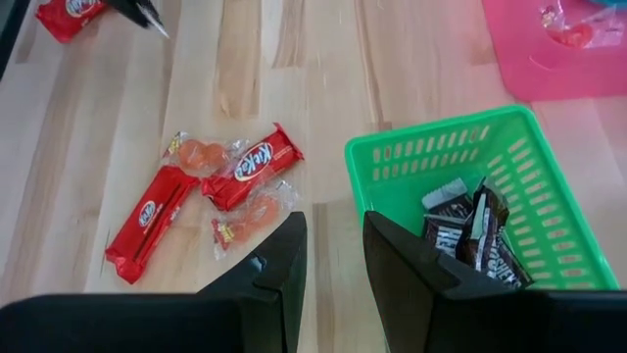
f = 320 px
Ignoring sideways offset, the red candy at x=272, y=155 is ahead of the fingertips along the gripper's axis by 13.9 cm.
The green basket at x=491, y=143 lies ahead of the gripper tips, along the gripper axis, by 11.0 cm.
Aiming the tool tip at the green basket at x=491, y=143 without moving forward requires 10.8 cm to the right and 0.1 cm up.
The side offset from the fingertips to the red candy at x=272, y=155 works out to 4.1 cm to the left.
